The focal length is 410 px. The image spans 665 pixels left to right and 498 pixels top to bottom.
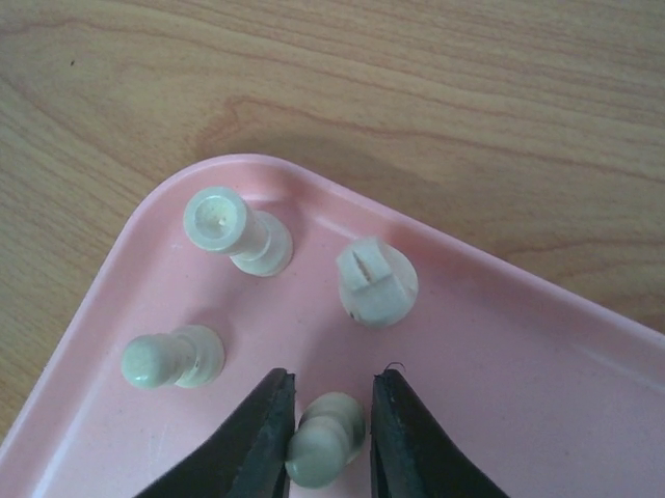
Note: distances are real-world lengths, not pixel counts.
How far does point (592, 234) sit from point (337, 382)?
72 mm

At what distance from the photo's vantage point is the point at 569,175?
10.2 centimetres

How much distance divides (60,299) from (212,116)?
0.073 m

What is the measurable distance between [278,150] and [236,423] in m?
0.078

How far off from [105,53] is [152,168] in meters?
0.048

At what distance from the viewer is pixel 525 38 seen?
0.110 metres

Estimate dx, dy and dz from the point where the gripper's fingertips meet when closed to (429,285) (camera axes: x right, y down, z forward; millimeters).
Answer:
(23, -25, 5)

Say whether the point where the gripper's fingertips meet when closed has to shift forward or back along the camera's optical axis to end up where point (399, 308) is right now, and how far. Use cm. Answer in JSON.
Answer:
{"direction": "back", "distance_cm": 2.8}

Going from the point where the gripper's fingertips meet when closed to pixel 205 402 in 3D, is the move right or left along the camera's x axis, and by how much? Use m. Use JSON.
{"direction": "left", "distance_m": 0.035}

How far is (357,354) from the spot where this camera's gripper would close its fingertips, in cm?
1.1

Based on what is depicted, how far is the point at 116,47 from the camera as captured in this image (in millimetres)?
136

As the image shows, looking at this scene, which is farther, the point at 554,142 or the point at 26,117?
the point at 26,117

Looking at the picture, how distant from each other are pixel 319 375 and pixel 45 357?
8.5cm

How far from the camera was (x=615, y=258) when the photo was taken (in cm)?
9.7

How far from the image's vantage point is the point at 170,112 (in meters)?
0.127

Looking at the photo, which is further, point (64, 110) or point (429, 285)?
point (64, 110)

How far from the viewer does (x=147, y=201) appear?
0.106 metres

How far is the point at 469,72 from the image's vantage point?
0.111 metres

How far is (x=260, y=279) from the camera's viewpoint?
109mm

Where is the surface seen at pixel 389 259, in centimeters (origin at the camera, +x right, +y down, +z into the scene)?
(1.0, 0.2, 6.9)

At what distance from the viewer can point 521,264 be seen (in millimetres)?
100

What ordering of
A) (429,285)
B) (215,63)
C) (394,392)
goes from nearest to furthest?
(394,392)
(429,285)
(215,63)

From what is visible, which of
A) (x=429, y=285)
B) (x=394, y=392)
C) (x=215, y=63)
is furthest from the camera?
(x=215, y=63)

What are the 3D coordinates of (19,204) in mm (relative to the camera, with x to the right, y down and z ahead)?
(-103, -14, 132)

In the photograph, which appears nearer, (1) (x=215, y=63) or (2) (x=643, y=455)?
(2) (x=643, y=455)

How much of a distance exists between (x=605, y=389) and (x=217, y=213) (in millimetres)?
93

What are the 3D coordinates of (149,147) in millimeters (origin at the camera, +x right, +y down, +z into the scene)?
(-57, -31, 126)
